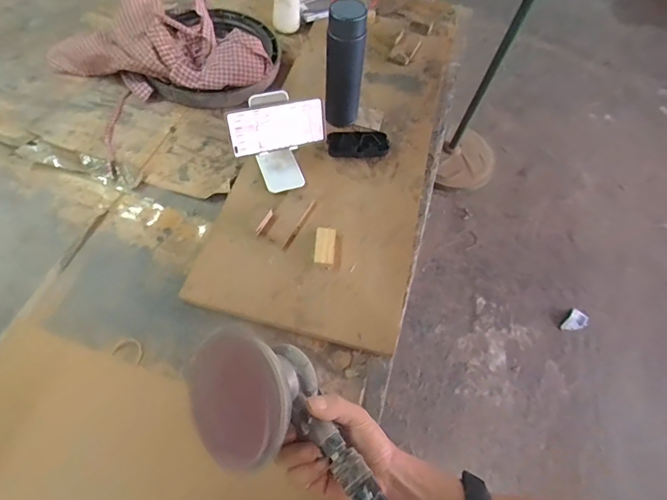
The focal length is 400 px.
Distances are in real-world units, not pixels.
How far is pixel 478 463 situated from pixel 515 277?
2.341 feet

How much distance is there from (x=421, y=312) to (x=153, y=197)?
1230 millimetres

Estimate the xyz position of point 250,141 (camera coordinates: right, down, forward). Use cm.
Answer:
(-13.7, -17.9, 64.8)

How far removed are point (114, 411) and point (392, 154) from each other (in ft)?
1.987

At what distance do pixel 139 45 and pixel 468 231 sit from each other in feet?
4.565

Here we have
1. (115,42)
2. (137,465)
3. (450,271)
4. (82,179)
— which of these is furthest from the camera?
(450,271)

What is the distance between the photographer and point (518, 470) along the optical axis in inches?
51.59

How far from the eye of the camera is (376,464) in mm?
363

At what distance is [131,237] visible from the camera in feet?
2.065

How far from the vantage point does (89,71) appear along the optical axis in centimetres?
79.1

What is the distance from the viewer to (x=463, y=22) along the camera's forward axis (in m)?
1.045

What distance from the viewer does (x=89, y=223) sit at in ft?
2.075

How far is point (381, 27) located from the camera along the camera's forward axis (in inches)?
38.95

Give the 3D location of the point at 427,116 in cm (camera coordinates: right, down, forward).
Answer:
(19.0, -27.1, 81.1)

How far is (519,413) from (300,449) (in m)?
1.196

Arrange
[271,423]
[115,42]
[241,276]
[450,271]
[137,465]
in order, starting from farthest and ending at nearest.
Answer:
[450,271], [115,42], [241,276], [137,465], [271,423]

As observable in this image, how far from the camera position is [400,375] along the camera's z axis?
1.476 meters

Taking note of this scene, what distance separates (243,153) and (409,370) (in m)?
1.105

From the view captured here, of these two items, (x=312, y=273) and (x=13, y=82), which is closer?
(x=312, y=273)

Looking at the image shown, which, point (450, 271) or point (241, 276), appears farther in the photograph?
point (450, 271)

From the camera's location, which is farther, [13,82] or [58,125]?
[13,82]

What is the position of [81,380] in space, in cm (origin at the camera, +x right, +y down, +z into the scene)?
(-32.6, 16.8, 51.0)

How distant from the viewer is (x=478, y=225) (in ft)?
5.775
